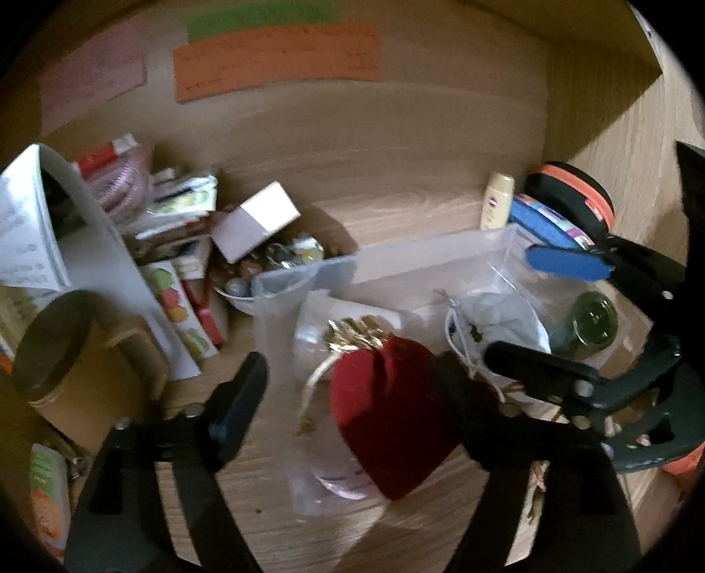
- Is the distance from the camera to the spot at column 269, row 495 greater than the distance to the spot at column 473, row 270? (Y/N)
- N
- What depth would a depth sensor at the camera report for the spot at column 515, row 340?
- About 6.5 inches from the camera.
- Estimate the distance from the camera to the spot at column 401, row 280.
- Roughly 9.4 inches.
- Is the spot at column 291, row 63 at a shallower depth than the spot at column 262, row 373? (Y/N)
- N
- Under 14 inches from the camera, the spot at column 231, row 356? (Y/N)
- Y
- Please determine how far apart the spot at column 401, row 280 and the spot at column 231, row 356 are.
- I'd say 6.6 inches.
